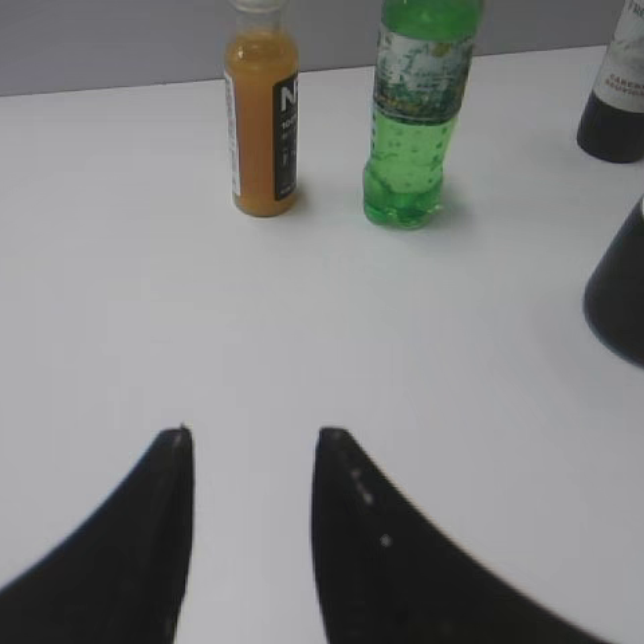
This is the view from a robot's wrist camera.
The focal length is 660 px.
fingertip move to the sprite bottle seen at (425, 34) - right by 10.1 cm, up by 8.4 cm and forward by 30.4 cm
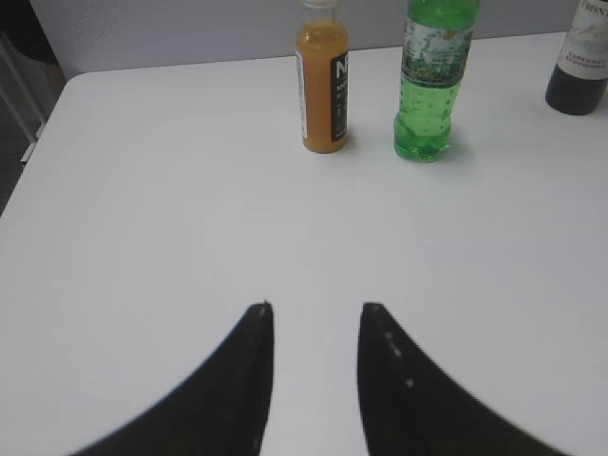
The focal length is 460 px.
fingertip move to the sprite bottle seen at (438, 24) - right by 10.1 cm, up by 8.4 cm and forward by 30.5 cm
